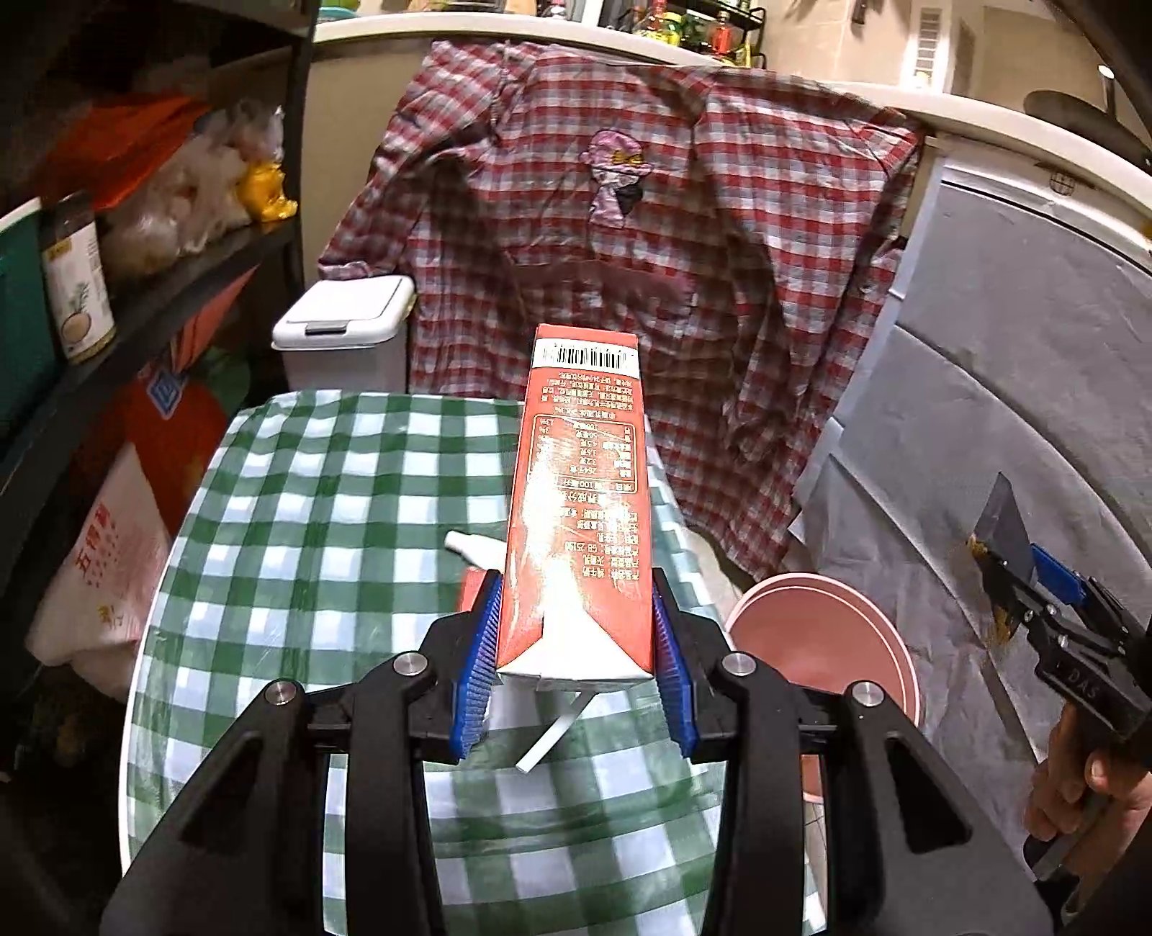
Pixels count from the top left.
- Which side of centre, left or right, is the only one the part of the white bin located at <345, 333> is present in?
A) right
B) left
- B)
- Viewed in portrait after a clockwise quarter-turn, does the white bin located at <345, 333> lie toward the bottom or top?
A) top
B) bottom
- A)
